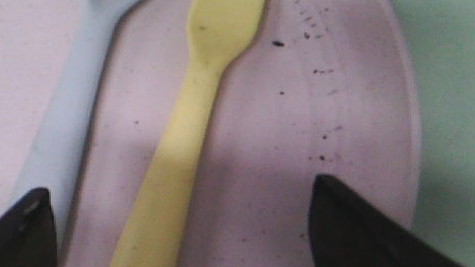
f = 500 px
- Which direction, right or left as seen in the image, should the fork at column 201, row 106 be nudged to get it closer to the spoon at column 94, row 23?
- Left.
- If this photo were flipped upside down, would the spoon at column 94, row 23 appear above the fork at column 201, row 106?
- No.
- If a spotlight sweeping sideways lit the spoon at column 94, row 23 first and then the fork at column 201, row 106, which way was it moving, right or left?
- Right.
- If this photo were turned upside down, which would then appear higher in it: the spoon at column 94, row 23 or the fork at column 201, row 106?
- The fork.
